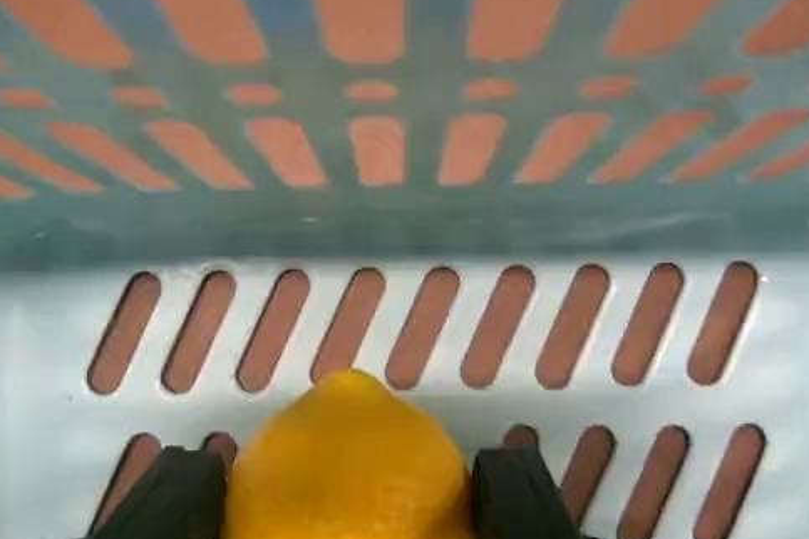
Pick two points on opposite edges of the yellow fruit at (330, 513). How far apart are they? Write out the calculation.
True size ≈ 4.9 cm
Endpoints: (225, 513), (466, 513)
Size in pixels = 466 - 225 = 241 px
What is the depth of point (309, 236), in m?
0.190
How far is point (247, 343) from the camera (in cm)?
18.9
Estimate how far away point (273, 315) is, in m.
0.190
